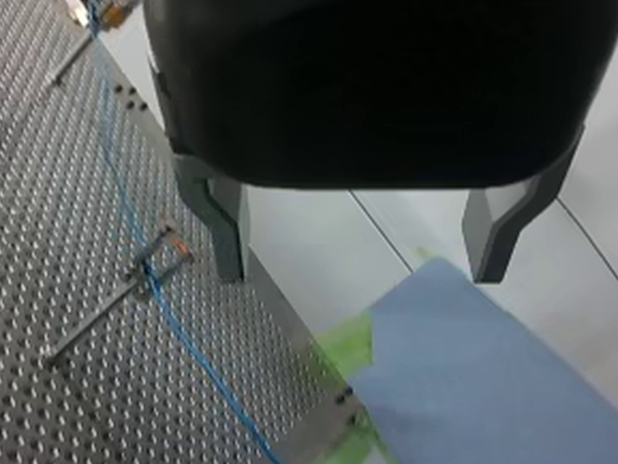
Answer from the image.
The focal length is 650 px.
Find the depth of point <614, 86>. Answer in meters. 1.27 meters
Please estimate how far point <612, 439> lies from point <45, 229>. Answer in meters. 1.00 meters
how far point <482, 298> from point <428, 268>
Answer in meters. 0.12 meters
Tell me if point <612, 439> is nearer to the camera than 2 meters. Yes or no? Yes
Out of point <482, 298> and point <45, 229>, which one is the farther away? Point <482, 298>
